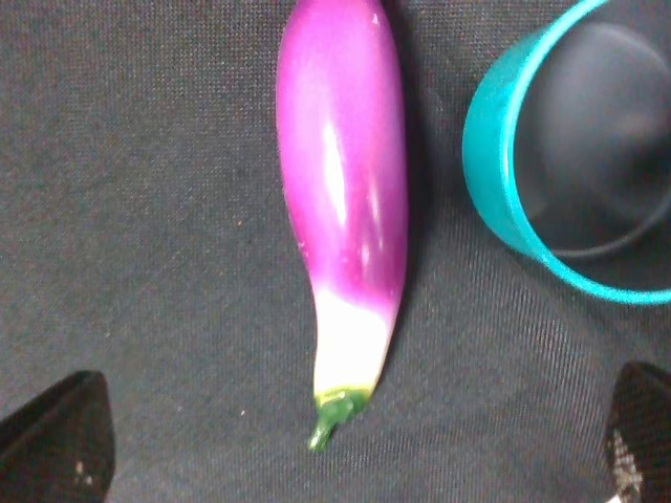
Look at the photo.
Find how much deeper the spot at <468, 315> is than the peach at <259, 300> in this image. not visible
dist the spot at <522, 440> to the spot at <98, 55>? 0.258 m
